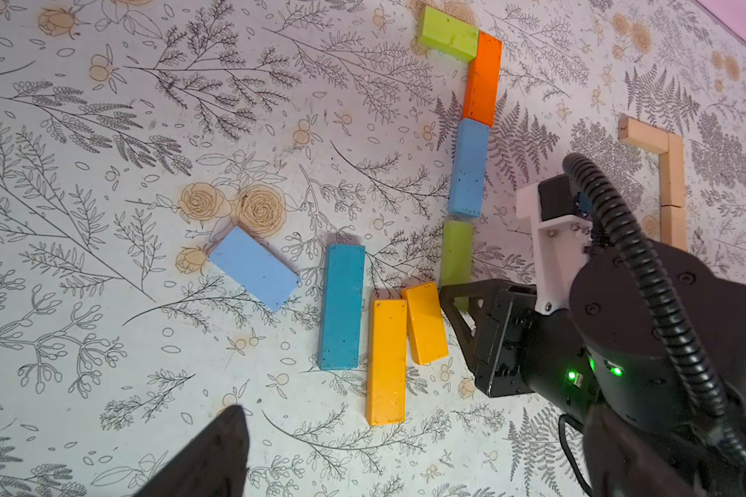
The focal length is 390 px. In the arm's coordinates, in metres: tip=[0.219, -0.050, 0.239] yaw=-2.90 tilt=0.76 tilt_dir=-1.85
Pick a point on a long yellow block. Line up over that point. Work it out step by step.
Long yellow block: pixel (386, 362)
Spot straight below the gripper: (293, 319)
Error right in the picture ≈ 0.072 m
Error up in the picture ≈ -0.033 m
Picture right, in the arm's axes = (cos(yaw), sin(yaw)) = (cos(-2.90), sin(-2.90)) = (-0.971, -0.239)
Picture up, in the arm's axes = (-sin(yaw), cos(yaw)) = (0.239, -0.971)
Move = error right × picture right + error up × picture up = 0.072 × (-0.971, -0.239) + (-0.033) × (0.239, -0.971) = (-0.078, 0.015) m
Target = tip + move = (0.219, -0.050) + (-0.078, 0.015) = (0.141, -0.035) m
Length of the move = √((-0.078)² + 0.015²) = 0.079 m
Lined up before moving (within 0.02 m)? 0.079 ≥ 0.02, so no
